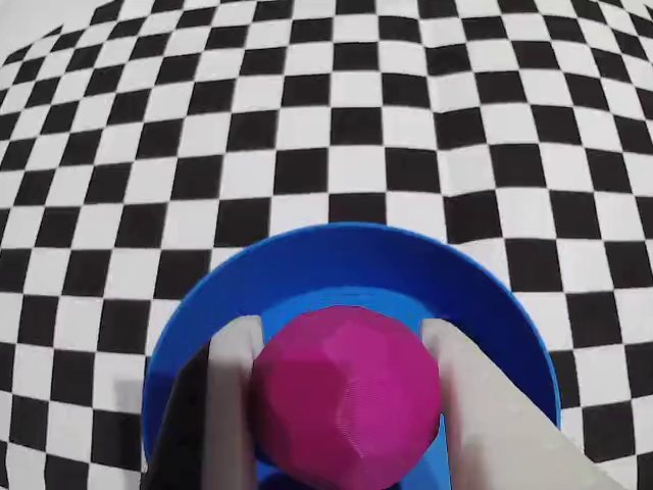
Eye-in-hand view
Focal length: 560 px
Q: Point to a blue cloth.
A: not in the image
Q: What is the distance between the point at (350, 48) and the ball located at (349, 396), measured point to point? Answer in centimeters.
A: 18.9 cm
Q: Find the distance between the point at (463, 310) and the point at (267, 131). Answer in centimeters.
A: 10.5 cm
